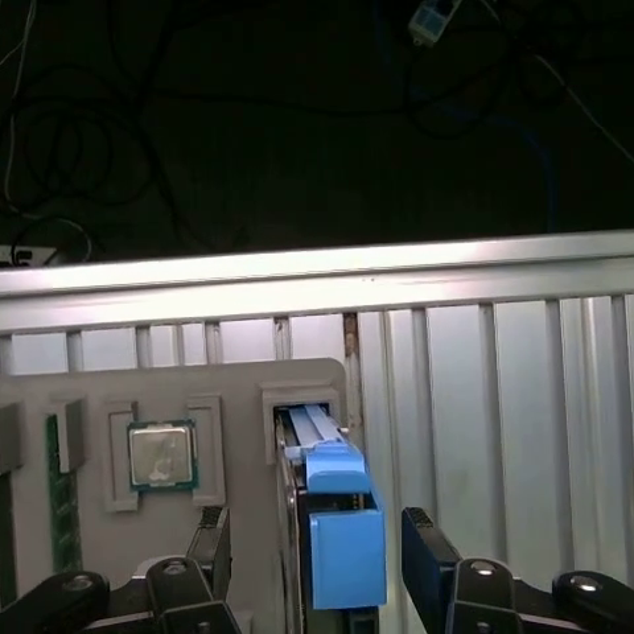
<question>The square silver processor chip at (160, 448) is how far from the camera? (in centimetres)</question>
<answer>That's 27.9 centimetres.</answer>
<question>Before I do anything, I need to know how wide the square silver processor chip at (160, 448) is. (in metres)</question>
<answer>Approximately 0.033 metres.</answer>
